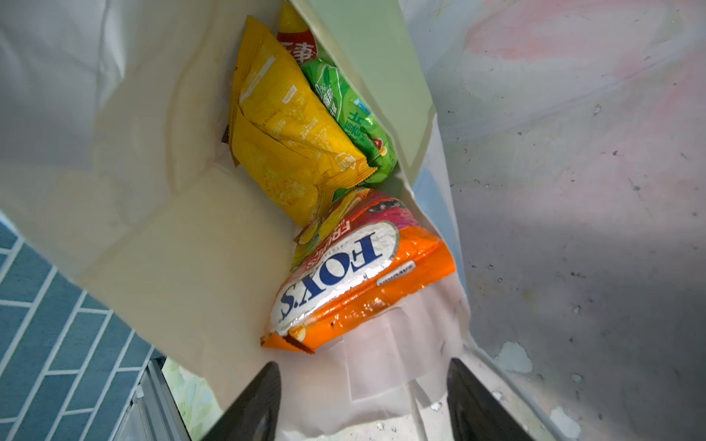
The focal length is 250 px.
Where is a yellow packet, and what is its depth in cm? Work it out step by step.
Position in the image: (292, 147)
Opposite edges: (233, 154), (314, 94)
Apparent size = sqrt((314 - 233)**2 + (154 - 94)**2) = 101 px
Actual size ~ 8.0 cm
Depth = focal length * actual size / apparent size = 250 * 8.0 / 101 = 19.8 cm
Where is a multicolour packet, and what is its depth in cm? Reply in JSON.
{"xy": [368, 258], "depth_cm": 11.7}
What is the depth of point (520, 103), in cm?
21.6
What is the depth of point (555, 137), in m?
0.191
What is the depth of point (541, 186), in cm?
18.5
